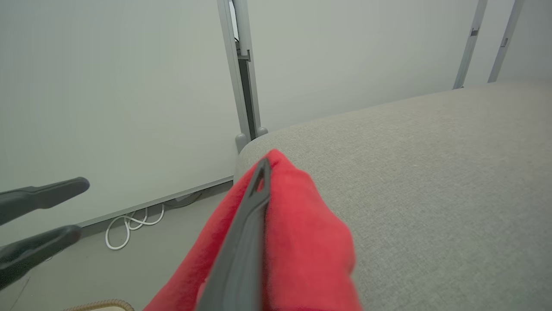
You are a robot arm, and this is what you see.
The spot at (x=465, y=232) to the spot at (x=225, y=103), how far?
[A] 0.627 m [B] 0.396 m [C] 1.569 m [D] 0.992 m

[A]

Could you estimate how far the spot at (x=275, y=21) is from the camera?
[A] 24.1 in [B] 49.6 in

[A]

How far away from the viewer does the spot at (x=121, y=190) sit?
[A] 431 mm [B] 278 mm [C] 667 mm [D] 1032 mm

[C]

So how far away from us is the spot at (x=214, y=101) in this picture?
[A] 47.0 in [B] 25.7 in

[B]

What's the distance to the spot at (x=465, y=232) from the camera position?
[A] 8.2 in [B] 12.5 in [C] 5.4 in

[A]

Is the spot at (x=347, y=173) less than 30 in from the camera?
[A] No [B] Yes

[B]

